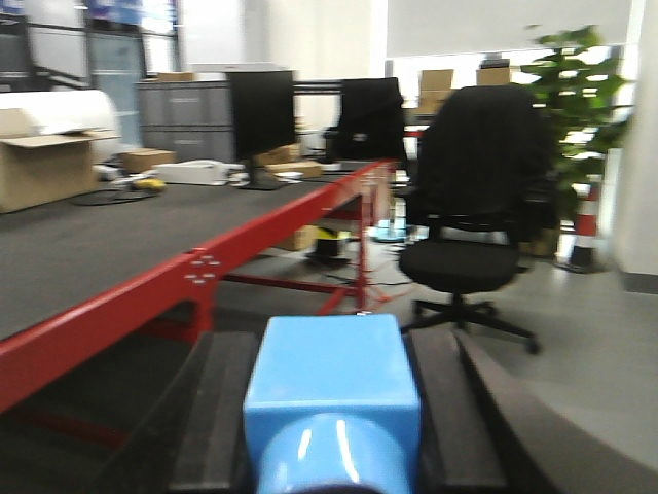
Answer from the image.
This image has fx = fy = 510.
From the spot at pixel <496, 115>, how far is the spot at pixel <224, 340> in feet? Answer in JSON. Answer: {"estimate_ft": 8.5}
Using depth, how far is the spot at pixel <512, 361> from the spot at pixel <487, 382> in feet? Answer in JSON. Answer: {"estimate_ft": 9.0}
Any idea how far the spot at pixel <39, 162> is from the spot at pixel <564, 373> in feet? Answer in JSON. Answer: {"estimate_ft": 7.9}
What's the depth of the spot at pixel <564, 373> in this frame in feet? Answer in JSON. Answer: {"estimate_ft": 8.1}
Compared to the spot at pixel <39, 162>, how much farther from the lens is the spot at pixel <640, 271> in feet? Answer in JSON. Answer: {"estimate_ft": 6.1}
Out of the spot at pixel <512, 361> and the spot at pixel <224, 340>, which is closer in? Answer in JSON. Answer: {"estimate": "spot at pixel <224, 340>"}
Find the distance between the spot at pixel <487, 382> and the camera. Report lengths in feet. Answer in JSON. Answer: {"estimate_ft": 0.3}
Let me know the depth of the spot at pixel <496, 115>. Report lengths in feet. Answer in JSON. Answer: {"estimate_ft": 8.1}
